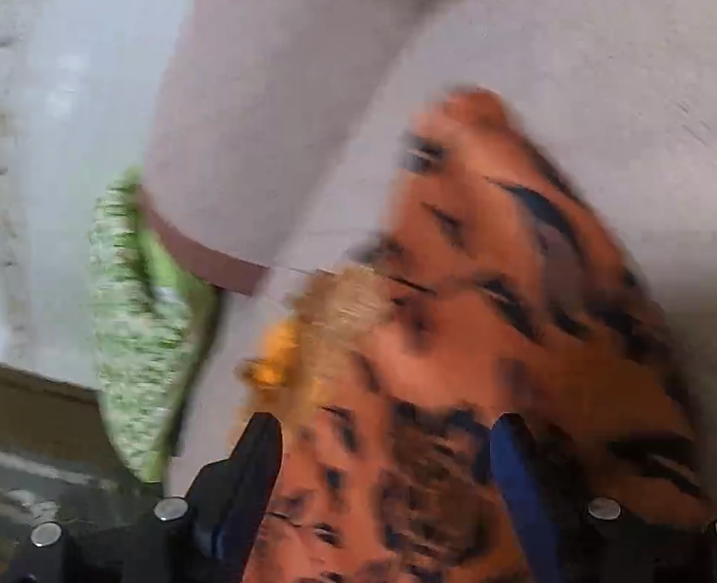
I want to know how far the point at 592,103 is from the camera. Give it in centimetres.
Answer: 12.8
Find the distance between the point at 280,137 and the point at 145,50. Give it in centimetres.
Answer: 42.7
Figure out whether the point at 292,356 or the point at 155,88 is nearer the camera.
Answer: point at 292,356
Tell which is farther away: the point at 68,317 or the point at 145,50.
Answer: point at 68,317
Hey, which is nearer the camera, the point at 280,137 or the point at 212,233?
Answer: point at 280,137
